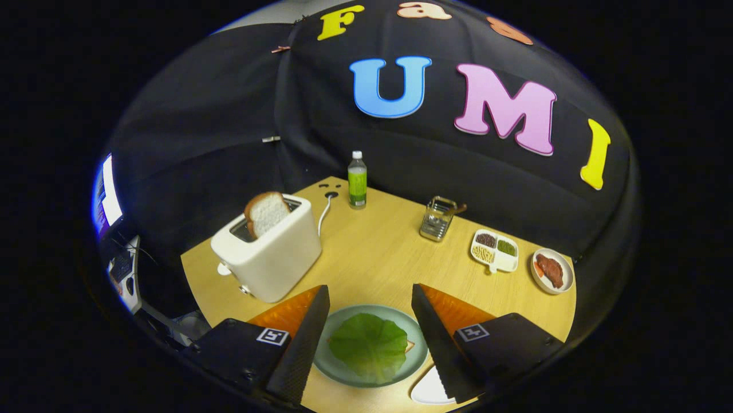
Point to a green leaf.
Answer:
[369, 345]

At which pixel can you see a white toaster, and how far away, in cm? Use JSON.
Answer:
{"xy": [270, 252], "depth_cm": 26.8}

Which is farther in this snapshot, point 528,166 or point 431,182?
point 431,182

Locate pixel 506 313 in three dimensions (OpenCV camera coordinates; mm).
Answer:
(297, 251, 274)

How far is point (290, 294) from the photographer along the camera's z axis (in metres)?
0.334

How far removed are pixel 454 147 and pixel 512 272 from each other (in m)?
0.474

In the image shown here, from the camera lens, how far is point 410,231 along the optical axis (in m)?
0.541

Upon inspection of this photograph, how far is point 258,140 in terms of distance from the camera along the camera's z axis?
2.644 feet

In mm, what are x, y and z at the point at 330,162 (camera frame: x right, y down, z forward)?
(-207, -291, 882)

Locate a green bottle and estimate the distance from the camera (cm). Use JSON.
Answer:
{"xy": [358, 180], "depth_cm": 58.9}

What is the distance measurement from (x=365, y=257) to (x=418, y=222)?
23.2 centimetres

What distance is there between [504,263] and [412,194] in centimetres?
45.5

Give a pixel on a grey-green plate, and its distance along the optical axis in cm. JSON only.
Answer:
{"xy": [420, 349], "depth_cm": 23.3}

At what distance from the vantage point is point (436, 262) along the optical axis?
43.5 cm

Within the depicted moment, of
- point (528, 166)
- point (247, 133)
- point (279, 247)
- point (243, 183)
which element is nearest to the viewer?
point (279, 247)

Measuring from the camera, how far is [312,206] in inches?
25.53

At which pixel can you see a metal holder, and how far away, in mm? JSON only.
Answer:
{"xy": [437, 218], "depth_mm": 483}

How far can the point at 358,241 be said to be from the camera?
1.635 ft

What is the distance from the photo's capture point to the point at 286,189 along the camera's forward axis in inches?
41.94

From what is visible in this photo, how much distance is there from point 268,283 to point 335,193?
52.5cm

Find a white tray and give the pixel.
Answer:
(427, 390)

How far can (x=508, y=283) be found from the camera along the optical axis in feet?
1.137

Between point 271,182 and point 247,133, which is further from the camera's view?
point 271,182
